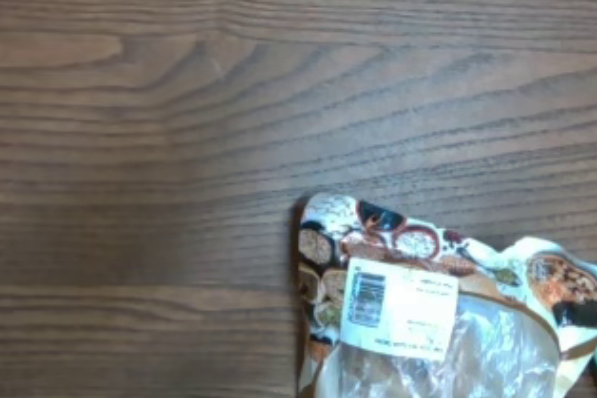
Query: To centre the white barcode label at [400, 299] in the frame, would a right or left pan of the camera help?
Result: Right.
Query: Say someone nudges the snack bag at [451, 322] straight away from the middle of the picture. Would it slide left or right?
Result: Right.
